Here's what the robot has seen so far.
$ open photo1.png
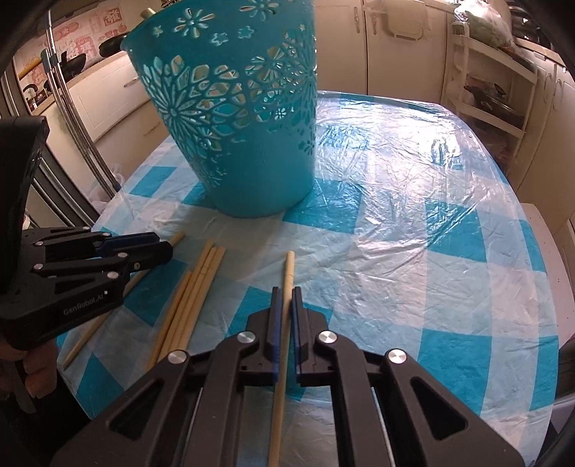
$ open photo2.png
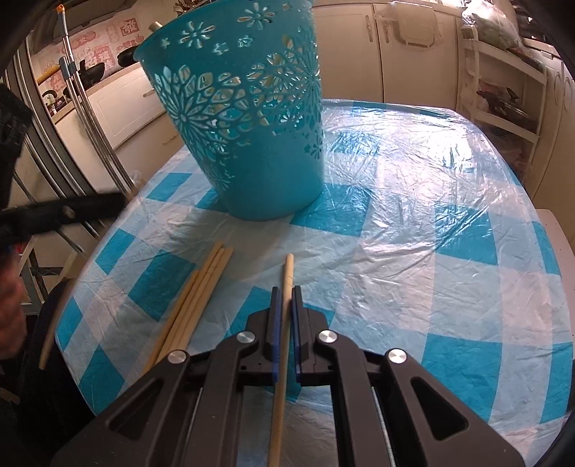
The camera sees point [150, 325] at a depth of 5.3 inches.
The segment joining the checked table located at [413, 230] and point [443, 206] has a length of 1.7 inches.
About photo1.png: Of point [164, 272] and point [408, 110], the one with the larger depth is point [408, 110].
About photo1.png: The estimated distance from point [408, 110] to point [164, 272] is 14.5 inches.
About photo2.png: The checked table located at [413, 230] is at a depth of 5.5 inches.
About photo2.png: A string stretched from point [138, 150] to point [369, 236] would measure 48.5 inches.
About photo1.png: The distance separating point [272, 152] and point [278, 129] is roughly 0.6 inches.
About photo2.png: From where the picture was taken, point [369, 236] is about 5.8 inches away.
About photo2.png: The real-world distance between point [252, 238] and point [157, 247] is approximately 4.1 inches.
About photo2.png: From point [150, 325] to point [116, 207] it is 3.5 inches.
